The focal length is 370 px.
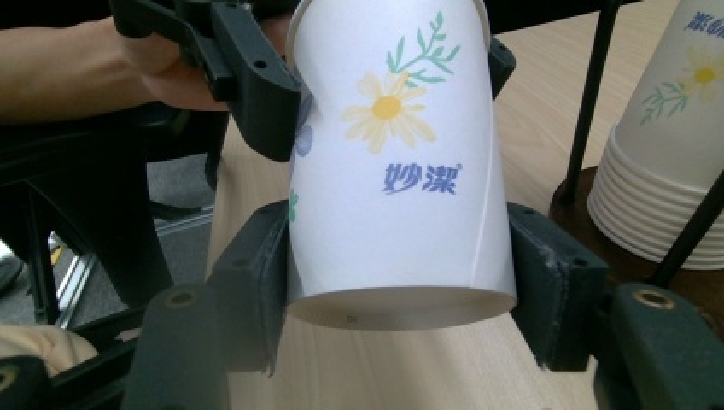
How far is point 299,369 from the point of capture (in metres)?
0.18

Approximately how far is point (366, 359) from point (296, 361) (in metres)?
0.04

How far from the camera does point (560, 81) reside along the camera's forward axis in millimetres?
354

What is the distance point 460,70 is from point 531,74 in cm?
35.3

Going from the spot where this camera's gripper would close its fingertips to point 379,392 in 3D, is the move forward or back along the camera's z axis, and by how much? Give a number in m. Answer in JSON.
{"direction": "forward", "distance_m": 0.052}

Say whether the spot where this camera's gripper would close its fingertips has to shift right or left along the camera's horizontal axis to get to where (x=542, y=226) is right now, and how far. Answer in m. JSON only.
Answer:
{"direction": "right", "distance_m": 0.029}

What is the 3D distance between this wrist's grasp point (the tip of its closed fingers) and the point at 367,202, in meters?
0.05

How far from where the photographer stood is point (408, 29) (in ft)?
0.23

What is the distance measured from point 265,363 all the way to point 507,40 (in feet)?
1.59

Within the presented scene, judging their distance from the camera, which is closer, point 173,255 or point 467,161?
point 467,161

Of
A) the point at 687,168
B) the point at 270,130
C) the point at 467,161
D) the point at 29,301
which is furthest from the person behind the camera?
the point at 29,301

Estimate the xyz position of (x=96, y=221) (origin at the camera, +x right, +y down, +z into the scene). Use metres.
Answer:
(-0.272, 0.017, 0.378)

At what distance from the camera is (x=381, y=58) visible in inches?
2.75

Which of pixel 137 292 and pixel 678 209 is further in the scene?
pixel 137 292

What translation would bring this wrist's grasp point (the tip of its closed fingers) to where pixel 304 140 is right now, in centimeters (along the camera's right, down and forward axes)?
(-2.1, -2.0, -3.4)

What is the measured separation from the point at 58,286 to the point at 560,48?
1.49 m

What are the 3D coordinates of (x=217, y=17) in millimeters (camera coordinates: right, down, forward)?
(-36, -47, 92)

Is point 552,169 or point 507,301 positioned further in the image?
point 552,169

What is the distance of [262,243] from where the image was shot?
6.8cm

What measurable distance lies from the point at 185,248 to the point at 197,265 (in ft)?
0.33

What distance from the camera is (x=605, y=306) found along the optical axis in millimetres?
66

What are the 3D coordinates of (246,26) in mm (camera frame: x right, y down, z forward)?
(-28, -44, 91)

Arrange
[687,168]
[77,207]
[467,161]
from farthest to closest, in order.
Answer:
[77,207], [687,168], [467,161]

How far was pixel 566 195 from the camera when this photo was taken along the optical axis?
0.705ft

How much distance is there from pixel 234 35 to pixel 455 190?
0.06 meters

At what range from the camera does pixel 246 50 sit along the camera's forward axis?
0.279ft

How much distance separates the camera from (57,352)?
257 mm
